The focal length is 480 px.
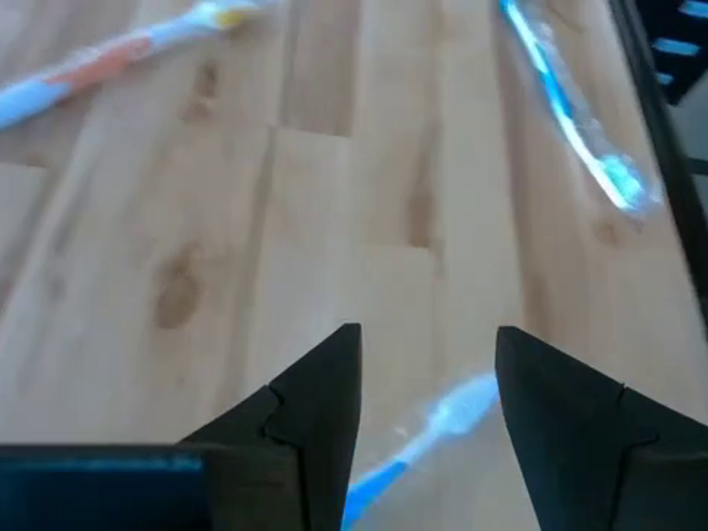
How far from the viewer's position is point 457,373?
0.203 m

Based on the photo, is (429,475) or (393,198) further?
(393,198)

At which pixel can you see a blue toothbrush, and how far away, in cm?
(418, 440), 17.3 cm

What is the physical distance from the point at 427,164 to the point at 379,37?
0.333 ft

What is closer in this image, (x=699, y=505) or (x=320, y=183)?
(x=699, y=505)

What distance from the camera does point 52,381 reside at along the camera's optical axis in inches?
7.37

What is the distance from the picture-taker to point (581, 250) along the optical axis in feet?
0.782

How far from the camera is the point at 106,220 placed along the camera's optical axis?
0.221 metres

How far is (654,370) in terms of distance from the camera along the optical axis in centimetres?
21.1

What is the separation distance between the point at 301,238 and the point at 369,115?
88 millimetres

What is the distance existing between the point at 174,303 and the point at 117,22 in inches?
7.13

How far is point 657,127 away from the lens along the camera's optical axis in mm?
285

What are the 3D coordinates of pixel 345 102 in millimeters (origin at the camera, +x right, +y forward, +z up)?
(-4, 269, 91)

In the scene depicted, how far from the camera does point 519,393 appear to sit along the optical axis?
3.40 inches

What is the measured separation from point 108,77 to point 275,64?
88mm

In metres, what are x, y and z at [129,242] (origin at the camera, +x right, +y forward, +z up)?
(-0.099, 0.217, 0.010)

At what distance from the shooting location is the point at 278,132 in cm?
25.4

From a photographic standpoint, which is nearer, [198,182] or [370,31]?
[198,182]
